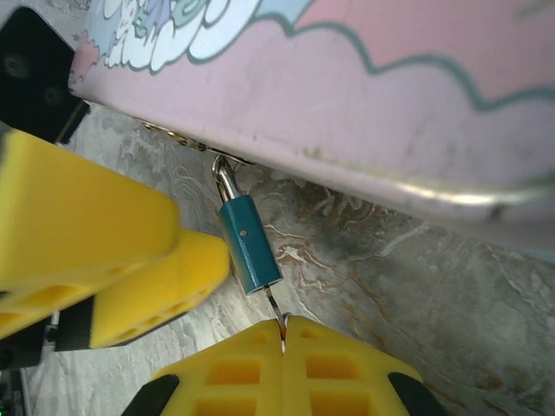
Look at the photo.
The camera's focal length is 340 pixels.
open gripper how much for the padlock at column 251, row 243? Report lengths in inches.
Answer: about 0.4 inches
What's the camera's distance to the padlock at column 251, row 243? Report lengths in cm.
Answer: about 9.3 centimeters
